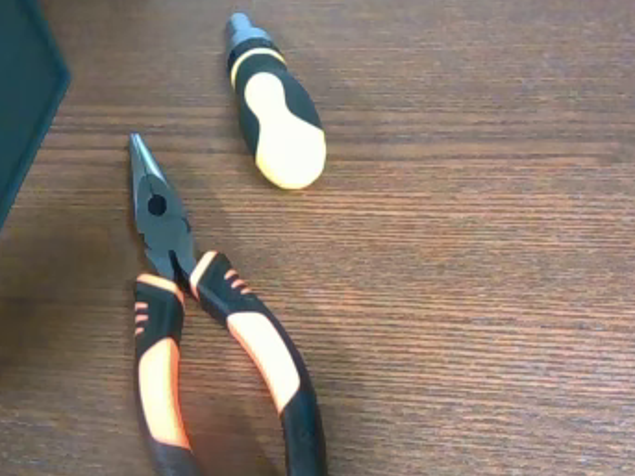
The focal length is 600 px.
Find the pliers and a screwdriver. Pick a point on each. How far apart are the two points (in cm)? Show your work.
Pliers: at (187, 273), depth ≈ 21.1 cm
Screwdriver: at (278, 115), depth ≈ 22.1 cm
Offset in the image plane ≈ 6.6 cm
Depth offset = 22.1 − 21.1 = 1.0 cm
Straight-line distance = √(offset in the image plane² + depth offset²) = √(6.6² + 1.0²) = 6.7 cm
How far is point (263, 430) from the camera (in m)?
0.193
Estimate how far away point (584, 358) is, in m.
0.193
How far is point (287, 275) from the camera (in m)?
0.221
